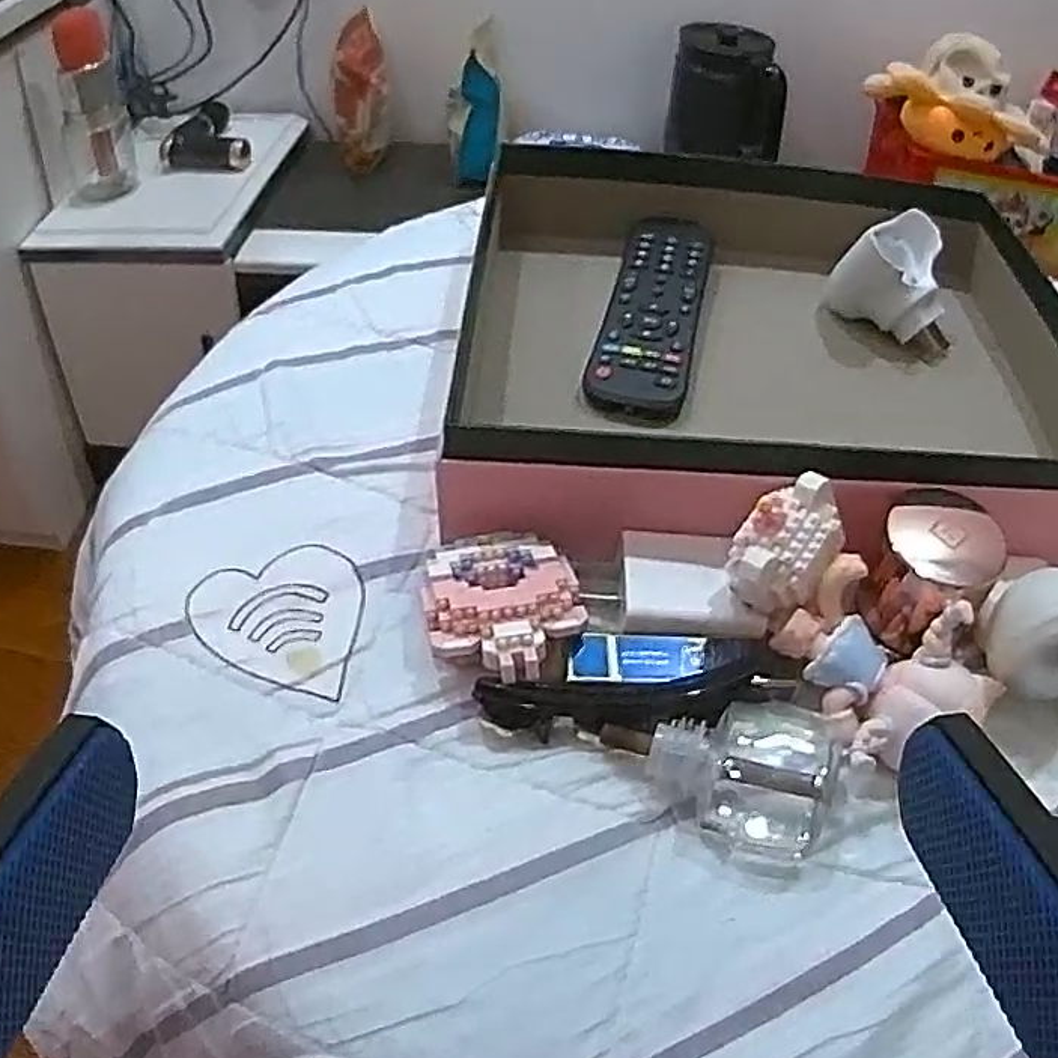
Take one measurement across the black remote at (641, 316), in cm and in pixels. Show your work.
Actual span ≈ 4.7 cm
Endpoints: (602, 308), (700, 330)
Span in pixels = √((700 - 602)² + (330 - 308)²) = 100 px
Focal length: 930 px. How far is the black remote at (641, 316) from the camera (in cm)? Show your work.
Depth = focal length × actual span / span in pixels = 930 × 4.7 / 100 = 43.7 cm
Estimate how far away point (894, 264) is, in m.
0.41
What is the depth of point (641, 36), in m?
1.20
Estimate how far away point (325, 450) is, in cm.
37.6
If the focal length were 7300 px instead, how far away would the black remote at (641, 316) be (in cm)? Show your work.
Depth = focal length × actual span / span in pixels = 7300 × 4.7 / 100 = 343.1 cm
